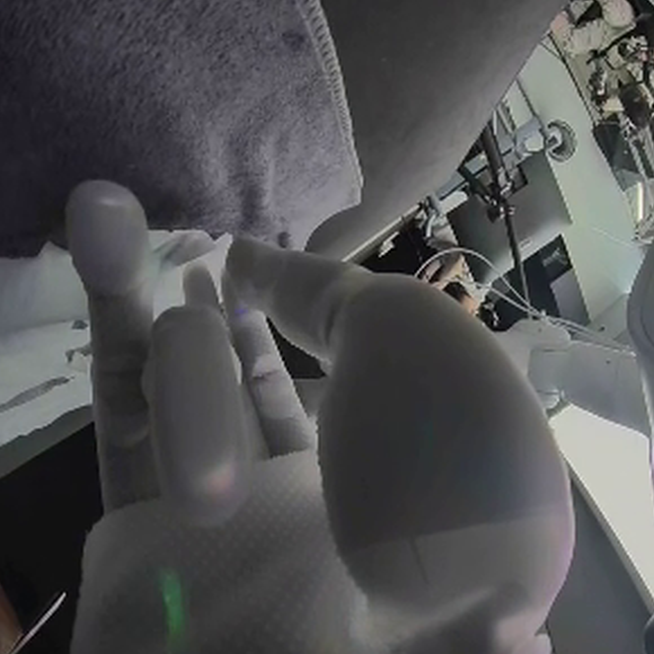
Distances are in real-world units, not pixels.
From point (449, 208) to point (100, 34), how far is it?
1.41 metres

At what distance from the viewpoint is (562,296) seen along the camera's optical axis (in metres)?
1.92

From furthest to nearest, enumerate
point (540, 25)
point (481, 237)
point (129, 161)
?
point (481, 237), point (540, 25), point (129, 161)

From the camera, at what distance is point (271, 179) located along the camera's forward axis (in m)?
0.14

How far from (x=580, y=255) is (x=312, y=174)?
2590 millimetres

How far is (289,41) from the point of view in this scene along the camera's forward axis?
0.07 metres

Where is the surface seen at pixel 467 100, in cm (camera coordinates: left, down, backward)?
(-11.1, -14.3, -19.8)

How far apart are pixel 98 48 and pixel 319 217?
0.711 feet

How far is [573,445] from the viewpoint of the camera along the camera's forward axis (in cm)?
157.8

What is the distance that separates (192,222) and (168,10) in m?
0.09

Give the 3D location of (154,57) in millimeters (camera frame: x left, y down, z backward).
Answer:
(39, -47, -50)

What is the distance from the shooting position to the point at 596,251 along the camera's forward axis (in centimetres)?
175.9

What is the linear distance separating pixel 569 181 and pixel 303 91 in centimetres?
257.4

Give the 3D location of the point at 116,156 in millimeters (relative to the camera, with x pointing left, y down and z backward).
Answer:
(58, -36, -66)

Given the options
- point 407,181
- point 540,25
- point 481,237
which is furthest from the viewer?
point 481,237

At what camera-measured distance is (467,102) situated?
20.3cm

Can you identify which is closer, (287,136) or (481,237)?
(287,136)

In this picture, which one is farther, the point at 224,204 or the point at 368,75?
the point at 224,204

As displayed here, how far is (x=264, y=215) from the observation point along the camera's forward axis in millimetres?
174

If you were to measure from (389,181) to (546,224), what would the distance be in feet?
3.70

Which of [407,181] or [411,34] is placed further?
[407,181]

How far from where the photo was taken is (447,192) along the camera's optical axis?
1.16m

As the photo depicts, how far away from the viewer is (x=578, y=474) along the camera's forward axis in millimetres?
1429
